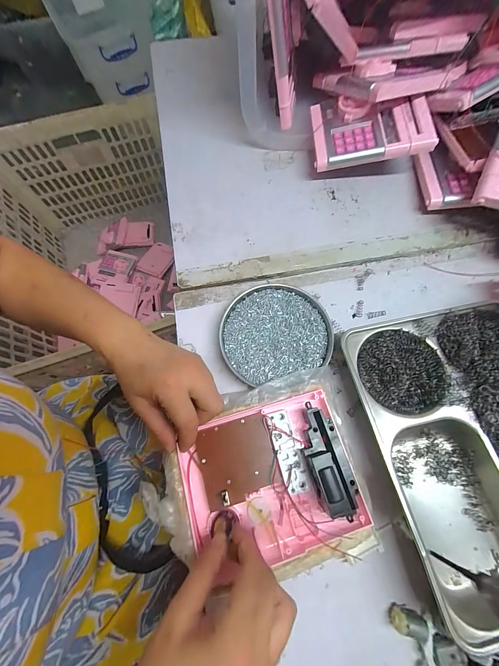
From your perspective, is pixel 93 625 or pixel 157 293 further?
pixel 157 293

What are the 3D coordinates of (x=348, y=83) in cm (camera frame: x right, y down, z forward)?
(14.4, -36.2, 38.5)

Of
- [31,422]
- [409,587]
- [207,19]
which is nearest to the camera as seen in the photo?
[31,422]

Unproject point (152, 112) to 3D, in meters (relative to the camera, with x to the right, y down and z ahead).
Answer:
(-0.326, -0.744, 0.895)

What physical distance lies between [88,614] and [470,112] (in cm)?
80.4

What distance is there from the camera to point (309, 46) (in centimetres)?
40.7

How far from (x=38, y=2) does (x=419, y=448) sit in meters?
2.22

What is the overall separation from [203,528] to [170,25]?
2.13m

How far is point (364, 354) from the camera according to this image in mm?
307

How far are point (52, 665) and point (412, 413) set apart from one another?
406 millimetres

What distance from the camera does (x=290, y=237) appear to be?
391 millimetres

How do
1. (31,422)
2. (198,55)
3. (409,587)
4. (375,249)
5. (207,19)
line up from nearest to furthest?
(31,422) → (409,587) → (375,249) → (198,55) → (207,19)

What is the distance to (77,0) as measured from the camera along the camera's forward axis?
1174 millimetres

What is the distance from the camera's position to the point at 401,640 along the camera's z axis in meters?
0.25

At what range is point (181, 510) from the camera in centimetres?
25.3

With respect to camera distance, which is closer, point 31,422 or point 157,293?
point 31,422

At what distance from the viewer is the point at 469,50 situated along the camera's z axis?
0.40 m

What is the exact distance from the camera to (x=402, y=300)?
1.194 feet

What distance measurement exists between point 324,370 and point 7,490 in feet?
0.92

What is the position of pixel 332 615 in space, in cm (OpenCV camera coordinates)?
(8.0, 27.2, 25.6)

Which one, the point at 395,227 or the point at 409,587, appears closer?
the point at 409,587

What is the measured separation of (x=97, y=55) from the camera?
3.511 ft

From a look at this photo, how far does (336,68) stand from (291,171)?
0.544 feet
